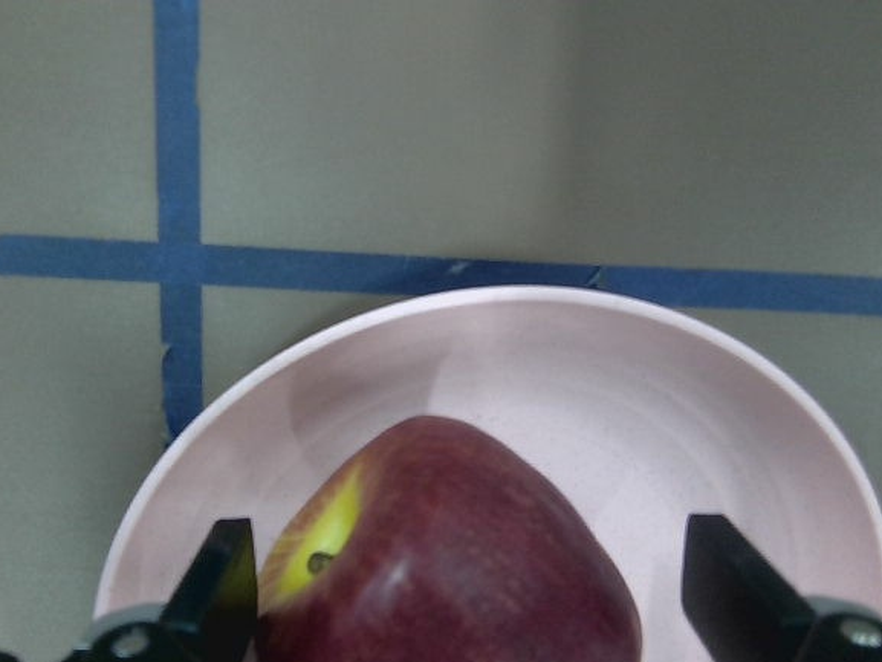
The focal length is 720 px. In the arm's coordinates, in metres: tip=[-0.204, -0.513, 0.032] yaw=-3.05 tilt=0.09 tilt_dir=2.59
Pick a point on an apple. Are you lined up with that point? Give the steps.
Apple: at (442, 597)
Going straight down, the gripper lands at: (467, 537)
Gap right in the picture: about -0.009 m
Gap up in the picture: about 0.010 m (measured in the arm's xy plane; from this camera angle, the point appears below the landing spot)
Picture right, in the arm's axes = (cos(yaw), sin(yaw)) = (cos(-3.05), sin(-3.05)) = (-0.996, -0.091)
Picture up, in the arm's axes = (-sin(yaw), cos(yaw)) = (0.091, -0.996)
Move = gap right * picture right + gap up * picture up = -0.009 * (-0.996, -0.091) + 0.010 * (0.091, -0.996) = (0.010, -0.009) m
Target = tip + move = (-0.204, -0.513) + (0.010, -0.009) = (-0.194, -0.522) m
Length of the move = sqrt(0.010^2 + (-0.009)^2) = 0.013 m
Lined up (within 0.02 m)? 0.013 < 0.02, so yes
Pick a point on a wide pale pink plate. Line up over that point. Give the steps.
Wide pale pink plate: at (656, 421)
Going straight down, the gripper lands at: (467, 537)
Gap right in the picture: about 0.052 m
Gap up in the picture: about 0.017 m
Picture right, in the arm's axes = (cos(yaw), sin(yaw)) = (cos(-3.05), sin(-3.05)) = (-0.996, -0.091)
Picture up, in the arm's axes = (-sin(yaw), cos(yaw)) = (0.091, -0.996)
Move = gap right * picture right + gap up * picture up = 0.052 * (-0.996, -0.091) + 0.017 * (0.091, -0.996) = (-0.050, -0.022) m
Target = tip + move = (-0.204, -0.513) + (-0.050, -0.022) = (-0.254, -0.535) m
Length of the move = sqrt((-0.050)^2 + (-0.022)^2) = 0.055 m
Lined up already (within 0.02 m)? 0.055 >= 0.02, so no
